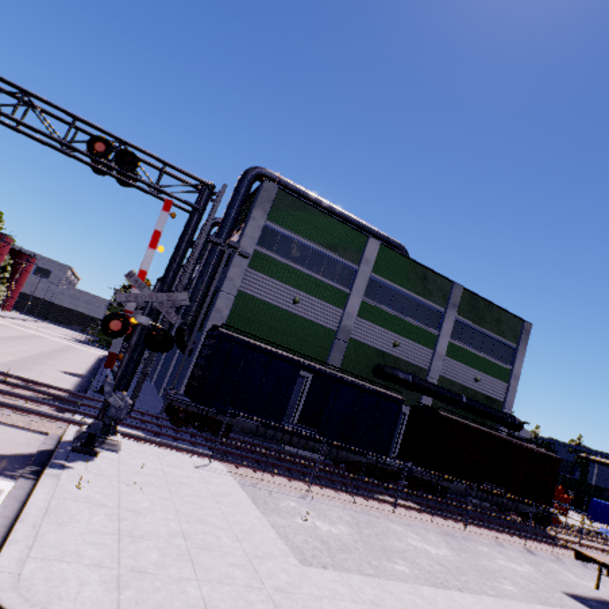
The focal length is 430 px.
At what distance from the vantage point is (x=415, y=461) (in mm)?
25481

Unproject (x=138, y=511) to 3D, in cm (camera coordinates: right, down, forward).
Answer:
(-345, 434, 931)

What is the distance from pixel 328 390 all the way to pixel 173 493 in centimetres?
1516

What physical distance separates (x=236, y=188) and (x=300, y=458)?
1669 cm

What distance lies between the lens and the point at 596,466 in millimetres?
71841

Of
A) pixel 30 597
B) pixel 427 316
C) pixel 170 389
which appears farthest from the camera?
pixel 427 316

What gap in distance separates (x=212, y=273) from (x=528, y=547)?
2239 centimetres

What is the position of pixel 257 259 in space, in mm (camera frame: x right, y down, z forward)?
(-2795, -2719, 26661)

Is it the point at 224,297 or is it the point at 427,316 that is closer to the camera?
the point at 224,297

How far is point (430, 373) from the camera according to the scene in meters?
30.9

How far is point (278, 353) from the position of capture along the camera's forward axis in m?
21.4

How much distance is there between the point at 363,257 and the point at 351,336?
550cm

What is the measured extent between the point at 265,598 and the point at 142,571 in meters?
2.05

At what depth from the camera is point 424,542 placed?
1600cm

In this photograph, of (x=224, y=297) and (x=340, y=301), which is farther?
(x=340, y=301)

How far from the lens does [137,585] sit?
6.50 metres

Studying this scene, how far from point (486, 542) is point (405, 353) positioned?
1360cm

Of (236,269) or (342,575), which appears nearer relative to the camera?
(342,575)

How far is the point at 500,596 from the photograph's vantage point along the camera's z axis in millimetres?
12972

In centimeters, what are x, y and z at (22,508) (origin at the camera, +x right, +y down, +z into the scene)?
(-513, 373, 825)

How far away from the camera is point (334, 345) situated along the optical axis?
28.1 meters

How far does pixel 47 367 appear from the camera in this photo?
95.0 feet

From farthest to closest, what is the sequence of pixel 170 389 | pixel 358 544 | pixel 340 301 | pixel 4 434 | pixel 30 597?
pixel 340 301 → pixel 170 389 → pixel 358 544 → pixel 4 434 → pixel 30 597
